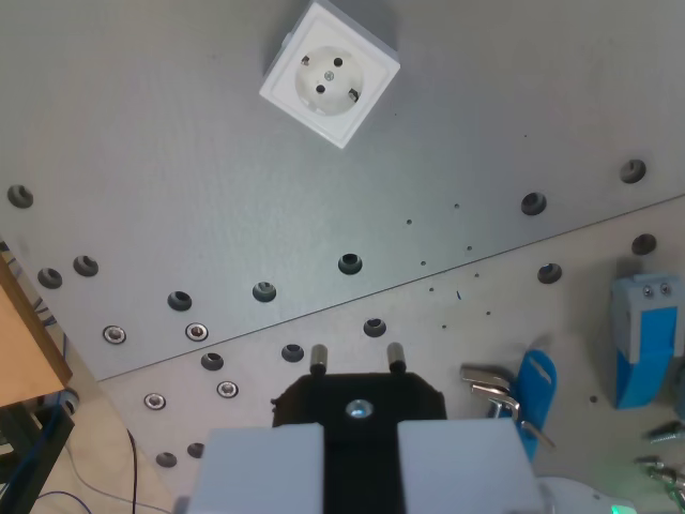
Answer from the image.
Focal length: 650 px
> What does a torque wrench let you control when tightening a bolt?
How much turning force is applied
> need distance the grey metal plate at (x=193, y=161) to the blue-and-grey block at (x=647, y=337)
34.8cm.
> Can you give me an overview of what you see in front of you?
I'm looking down at a grey metal work surface made of two plates that meet along a diagonal seam, with round holes across both. A white object sits near the top, while some blue and metallic items are gathered at the lower right. At the left, past the edge of the surface, there is a wooden-coloured piece and some cables near the floor.
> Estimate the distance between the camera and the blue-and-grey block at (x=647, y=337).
48.2cm.
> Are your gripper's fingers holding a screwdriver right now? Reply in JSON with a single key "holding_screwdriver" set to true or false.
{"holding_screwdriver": false}
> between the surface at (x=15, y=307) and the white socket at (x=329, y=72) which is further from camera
The surface at (x=15, y=307).
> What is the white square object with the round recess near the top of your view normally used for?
It is a power socket, used for plugging in electrical devices to give them mains power.
